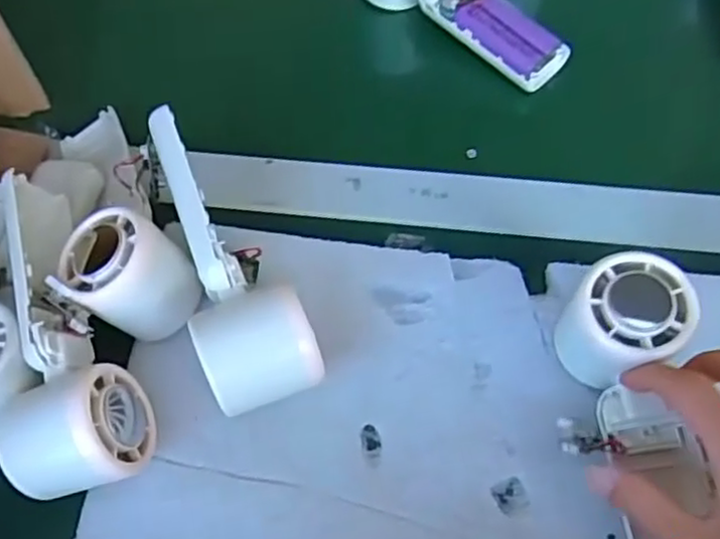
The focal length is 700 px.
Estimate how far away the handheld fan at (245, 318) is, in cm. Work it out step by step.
Opposite edges: (158, 107), (281, 399)
Real size ≈ 16.8 cm
Size in pixels = sqrt((281 - 158)^2 + (399 - 107)^2) = 317 px
Distance = focal length * real size / size in pixels = 700 * 16.8 / 317 = 37.1 cm
